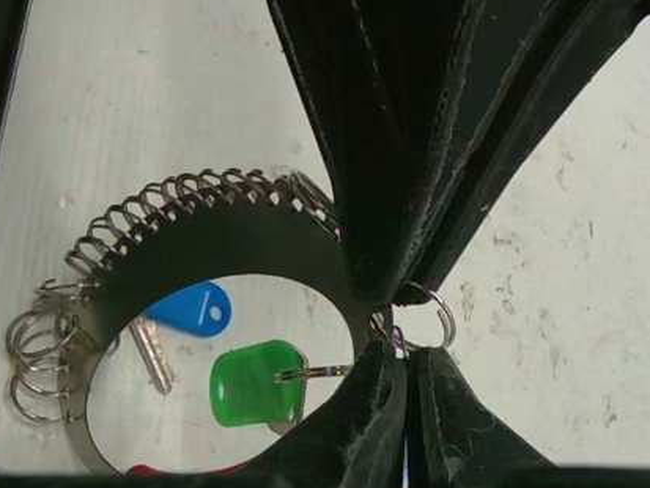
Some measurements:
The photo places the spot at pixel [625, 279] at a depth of 45.4 cm.
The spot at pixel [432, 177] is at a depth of 13.0 cm.
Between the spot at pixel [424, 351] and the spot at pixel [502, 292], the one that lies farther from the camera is the spot at pixel [502, 292].
